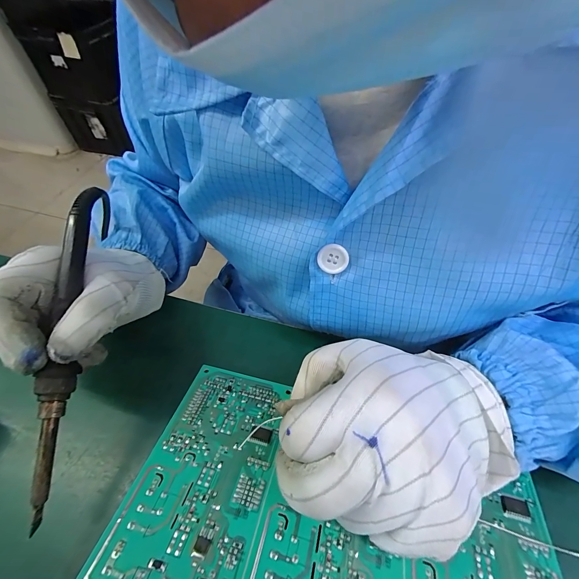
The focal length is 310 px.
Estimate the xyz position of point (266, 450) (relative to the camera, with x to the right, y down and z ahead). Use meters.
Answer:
(-0.015, 0.101, 0.193)

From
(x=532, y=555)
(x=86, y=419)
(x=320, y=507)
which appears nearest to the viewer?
(x=320, y=507)

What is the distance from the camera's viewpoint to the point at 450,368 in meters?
0.174

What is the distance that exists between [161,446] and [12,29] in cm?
221.4

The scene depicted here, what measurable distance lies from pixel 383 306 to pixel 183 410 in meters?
0.152

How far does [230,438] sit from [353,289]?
12.5cm

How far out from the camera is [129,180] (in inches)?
13.13

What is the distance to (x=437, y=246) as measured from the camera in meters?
0.164

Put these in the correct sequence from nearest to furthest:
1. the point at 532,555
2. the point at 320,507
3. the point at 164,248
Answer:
the point at 320,507
the point at 532,555
the point at 164,248

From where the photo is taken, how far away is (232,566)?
0.151 metres

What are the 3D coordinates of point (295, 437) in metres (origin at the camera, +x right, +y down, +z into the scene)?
(0.003, 0.066, 0.137)

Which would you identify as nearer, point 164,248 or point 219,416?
point 219,416

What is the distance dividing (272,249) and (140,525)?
175 millimetres

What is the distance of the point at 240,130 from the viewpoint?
0.584 ft

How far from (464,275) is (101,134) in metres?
2.198

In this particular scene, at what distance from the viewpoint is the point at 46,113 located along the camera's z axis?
186.2 centimetres

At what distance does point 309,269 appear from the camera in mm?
203

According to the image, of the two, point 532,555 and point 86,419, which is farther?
point 86,419

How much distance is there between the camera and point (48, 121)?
1.876 m

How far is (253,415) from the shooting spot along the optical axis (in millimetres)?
210

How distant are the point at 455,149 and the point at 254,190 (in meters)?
0.115

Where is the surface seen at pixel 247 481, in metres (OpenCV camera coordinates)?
(-0.025, 0.112, 0.179)

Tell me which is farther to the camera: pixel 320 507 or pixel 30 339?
pixel 30 339
